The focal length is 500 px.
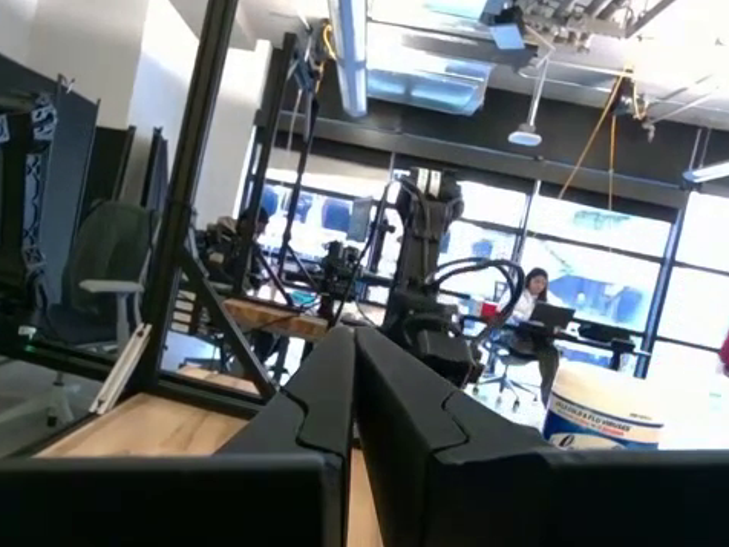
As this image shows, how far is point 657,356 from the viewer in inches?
173.56

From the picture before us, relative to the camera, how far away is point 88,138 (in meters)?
3.326

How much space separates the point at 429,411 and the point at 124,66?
3983 millimetres

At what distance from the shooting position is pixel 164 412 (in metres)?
0.686

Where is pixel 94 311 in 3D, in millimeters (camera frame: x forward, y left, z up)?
(1973, 1127, -160)

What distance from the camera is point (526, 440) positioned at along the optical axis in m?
0.064

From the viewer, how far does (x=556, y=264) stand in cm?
451.8

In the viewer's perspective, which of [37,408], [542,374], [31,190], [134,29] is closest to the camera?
[31,190]

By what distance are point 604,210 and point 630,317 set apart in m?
0.939

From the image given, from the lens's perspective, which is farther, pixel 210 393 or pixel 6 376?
pixel 6 376

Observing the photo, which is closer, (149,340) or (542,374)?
(149,340)

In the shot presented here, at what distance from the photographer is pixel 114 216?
223.2cm

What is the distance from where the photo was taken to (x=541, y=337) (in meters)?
3.797

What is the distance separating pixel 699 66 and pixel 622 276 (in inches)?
65.75

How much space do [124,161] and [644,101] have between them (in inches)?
158.00

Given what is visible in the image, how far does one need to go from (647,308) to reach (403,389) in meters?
4.974

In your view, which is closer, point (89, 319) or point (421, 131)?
point (89, 319)

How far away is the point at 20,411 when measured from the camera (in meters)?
2.127

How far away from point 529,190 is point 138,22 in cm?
338.4

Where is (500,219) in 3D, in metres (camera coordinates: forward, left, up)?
(4.516, -1.176, 0.474)

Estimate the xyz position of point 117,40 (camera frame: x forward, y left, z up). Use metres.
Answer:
(3.335, 1.751, 1.652)

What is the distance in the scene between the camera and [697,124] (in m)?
4.290

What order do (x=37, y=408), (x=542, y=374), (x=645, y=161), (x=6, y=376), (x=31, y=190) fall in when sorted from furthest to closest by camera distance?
(x=645, y=161) > (x=542, y=374) > (x=6, y=376) > (x=37, y=408) > (x=31, y=190)
